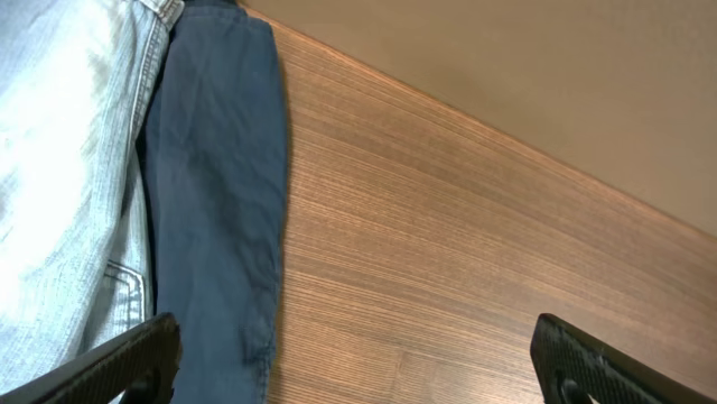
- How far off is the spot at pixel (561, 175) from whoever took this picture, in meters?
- around 0.47 meters
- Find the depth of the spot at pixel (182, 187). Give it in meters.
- around 0.26 meters
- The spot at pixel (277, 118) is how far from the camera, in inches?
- around 13 inches
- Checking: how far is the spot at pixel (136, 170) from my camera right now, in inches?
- around 11 inches
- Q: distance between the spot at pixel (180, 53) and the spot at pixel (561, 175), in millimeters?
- around 453 millimeters
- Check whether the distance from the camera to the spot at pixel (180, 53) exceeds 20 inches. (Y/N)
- N
